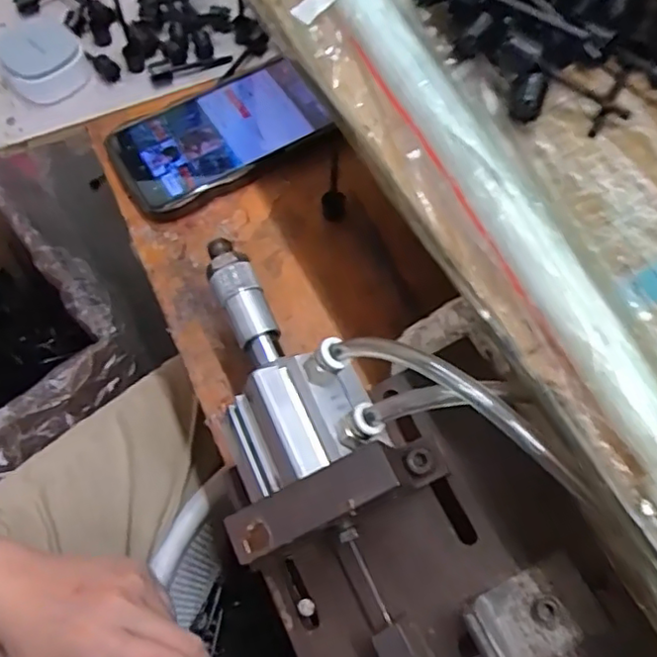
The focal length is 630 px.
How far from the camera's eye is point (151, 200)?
40.9 centimetres

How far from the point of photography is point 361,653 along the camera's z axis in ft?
0.96

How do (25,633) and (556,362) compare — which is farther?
(25,633)

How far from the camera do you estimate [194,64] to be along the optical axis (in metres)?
0.47

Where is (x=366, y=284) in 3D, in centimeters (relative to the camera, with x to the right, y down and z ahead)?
(2.5, -2.8, 40.3)

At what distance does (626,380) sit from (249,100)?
0.32 meters

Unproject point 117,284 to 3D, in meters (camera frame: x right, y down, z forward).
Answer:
(-0.261, -0.054, 0.773)

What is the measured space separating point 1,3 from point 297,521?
0.47m

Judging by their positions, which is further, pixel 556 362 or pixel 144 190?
pixel 144 190

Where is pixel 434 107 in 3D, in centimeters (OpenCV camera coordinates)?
(4.4, -9.2, 26.2)

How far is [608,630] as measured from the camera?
10.40 inches

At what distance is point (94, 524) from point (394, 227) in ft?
1.02

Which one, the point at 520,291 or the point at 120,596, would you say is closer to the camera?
the point at 520,291

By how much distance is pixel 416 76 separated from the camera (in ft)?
0.89

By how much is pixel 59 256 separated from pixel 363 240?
44.7 cm

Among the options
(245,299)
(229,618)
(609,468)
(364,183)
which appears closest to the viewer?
(609,468)

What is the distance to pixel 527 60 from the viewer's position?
0.853 feet

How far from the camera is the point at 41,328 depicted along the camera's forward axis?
0.86 meters

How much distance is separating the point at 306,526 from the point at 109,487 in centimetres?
30.1

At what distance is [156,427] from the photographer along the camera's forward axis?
529mm

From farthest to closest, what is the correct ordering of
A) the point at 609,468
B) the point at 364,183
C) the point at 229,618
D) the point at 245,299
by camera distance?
the point at 229,618 → the point at 364,183 → the point at 245,299 → the point at 609,468

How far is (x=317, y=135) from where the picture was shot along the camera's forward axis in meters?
0.42

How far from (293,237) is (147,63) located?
0.588 ft
